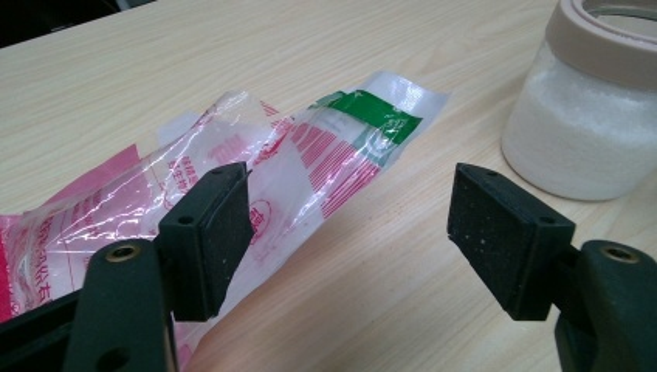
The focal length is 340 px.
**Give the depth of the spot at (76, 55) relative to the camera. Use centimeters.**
36.3 cm

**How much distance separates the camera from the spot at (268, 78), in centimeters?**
30.4 cm

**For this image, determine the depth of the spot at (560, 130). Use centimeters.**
17.3 cm

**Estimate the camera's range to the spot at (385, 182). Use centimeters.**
21.7 cm

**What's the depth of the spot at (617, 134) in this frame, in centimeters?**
15.8 cm

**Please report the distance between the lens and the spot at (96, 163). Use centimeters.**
25.0 cm

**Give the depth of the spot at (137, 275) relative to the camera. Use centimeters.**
6.6 cm

